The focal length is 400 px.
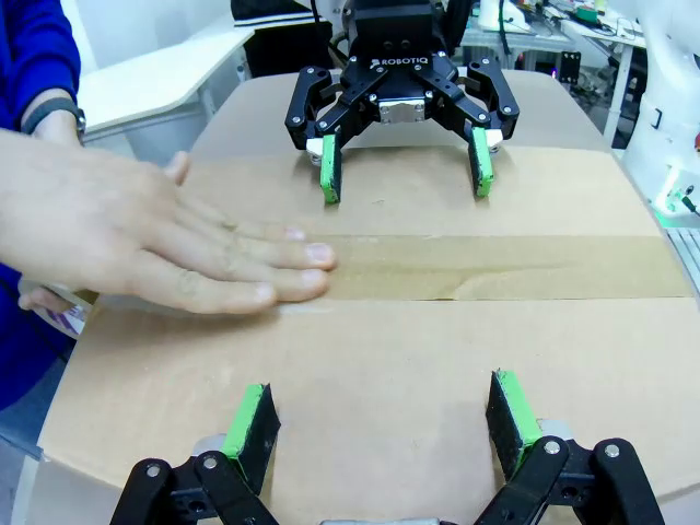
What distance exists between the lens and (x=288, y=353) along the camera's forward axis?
177 mm

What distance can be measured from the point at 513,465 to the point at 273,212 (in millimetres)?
223

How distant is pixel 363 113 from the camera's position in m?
0.276

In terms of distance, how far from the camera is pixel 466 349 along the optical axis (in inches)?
6.71

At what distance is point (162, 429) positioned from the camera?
0.506ft

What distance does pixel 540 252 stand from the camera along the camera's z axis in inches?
8.10

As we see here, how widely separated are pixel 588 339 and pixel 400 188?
0.164m

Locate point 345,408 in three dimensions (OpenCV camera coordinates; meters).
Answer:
(0.002, 0.056, 0.157)

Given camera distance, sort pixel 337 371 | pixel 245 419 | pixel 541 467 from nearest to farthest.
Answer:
pixel 541 467
pixel 245 419
pixel 337 371

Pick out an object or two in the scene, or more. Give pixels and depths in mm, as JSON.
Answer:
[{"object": "tape", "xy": [481, 268], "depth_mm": 203}]

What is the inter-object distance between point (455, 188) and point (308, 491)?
0.703 feet

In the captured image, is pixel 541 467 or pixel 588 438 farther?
pixel 588 438

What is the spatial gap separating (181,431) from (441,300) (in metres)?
0.137

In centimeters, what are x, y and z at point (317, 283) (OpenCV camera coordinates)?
(-1.3, 0.7, 21.5)

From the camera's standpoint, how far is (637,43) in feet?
3.379

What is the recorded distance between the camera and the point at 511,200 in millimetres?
244

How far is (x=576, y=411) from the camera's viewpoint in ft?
0.461

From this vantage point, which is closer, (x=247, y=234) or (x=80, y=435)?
(x=80, y=435)
